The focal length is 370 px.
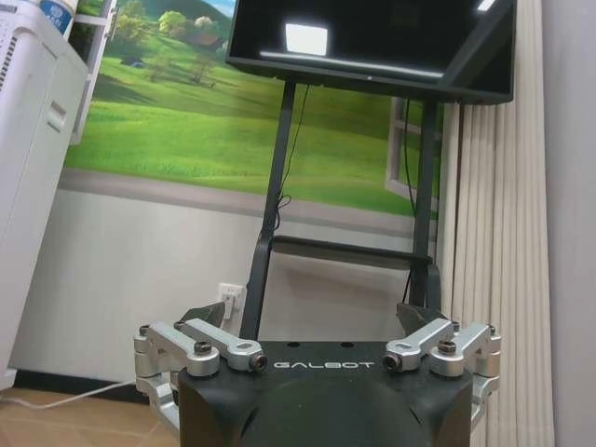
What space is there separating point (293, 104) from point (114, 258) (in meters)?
0.861

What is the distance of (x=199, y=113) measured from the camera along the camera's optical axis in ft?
4.486

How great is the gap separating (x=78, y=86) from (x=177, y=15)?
55.3 centimetres

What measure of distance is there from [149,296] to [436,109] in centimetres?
120.2

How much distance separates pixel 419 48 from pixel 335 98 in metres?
0.347

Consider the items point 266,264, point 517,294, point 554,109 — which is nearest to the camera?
point 266,264

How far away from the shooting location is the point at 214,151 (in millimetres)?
1345

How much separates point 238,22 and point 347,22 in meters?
0.358

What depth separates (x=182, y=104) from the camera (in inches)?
53.88

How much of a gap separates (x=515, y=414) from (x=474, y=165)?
80.1 cm

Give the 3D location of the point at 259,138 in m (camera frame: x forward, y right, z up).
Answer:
(1.364, -0.125, 0.332)

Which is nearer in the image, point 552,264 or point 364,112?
point 552,264

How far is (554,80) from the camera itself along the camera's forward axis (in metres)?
1.312

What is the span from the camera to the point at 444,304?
114.3 centimetres

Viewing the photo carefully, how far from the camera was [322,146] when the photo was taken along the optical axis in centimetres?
136.8

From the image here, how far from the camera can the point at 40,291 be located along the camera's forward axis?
1231 mm

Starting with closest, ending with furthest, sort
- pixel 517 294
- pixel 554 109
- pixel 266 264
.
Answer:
pixel 266 264, pixel 517 294, pixel 554 109

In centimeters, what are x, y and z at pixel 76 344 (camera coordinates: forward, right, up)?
(120.9, -72.5, -39.4)

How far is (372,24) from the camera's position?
1185 millimetres

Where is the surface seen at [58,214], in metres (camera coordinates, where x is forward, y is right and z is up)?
(1.274, -0.829, 0.043)

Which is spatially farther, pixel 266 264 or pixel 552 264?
pixel 552 264

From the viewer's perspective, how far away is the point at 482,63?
1.172 metres
